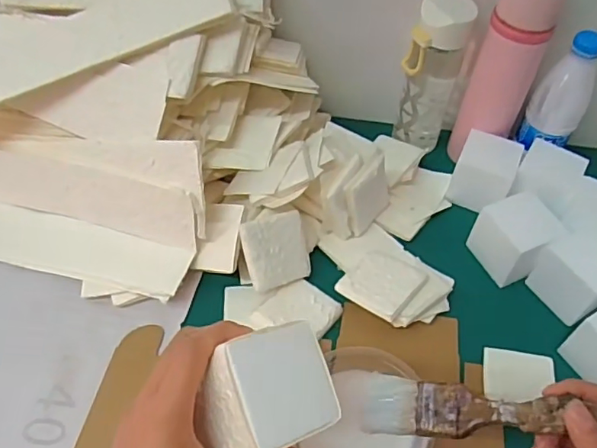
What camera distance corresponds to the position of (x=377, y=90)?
2.280 feet

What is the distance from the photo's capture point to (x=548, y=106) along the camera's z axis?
59.1cm

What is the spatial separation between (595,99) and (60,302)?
0.708m

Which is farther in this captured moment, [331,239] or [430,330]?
[331,239]

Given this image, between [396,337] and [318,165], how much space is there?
18.9cm

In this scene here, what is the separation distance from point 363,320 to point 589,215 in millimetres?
265

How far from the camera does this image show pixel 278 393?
0.319 meters

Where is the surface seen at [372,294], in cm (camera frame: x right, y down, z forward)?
(7.4, 7.0, 52.2)

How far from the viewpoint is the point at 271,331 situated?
1.090 ft

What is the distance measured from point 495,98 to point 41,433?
560 mm

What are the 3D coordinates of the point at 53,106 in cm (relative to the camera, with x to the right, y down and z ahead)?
(-23.7, -11.4, 55.2)

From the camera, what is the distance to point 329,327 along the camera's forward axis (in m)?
0.521

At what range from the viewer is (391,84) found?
0.691 metres

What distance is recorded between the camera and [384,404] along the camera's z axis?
1.239 ft

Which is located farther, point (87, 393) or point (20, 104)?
point (20, 104)

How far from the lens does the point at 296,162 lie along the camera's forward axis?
0.555 m

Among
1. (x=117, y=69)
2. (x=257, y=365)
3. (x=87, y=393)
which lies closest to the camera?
(x=257, y=365)

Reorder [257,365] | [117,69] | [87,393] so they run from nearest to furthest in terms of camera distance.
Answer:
1. [257,365]
2. [87,393]
3. [117,69]

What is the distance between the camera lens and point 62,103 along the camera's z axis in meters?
0.549

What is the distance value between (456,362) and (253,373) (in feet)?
0.862

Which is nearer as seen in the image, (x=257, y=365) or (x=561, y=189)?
(x=257, y=365)

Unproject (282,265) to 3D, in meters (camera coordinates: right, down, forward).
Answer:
(-0.014, 0.042, 0.535)

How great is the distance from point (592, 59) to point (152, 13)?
44.8cm
